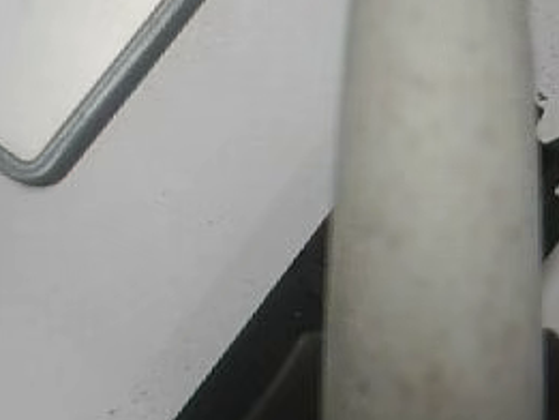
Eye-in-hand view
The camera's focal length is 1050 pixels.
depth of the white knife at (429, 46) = 8.8 centimetres
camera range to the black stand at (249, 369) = 40.1 centimetres
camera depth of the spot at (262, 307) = 40.3 centimetres
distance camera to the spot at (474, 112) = 8.6 centimetres
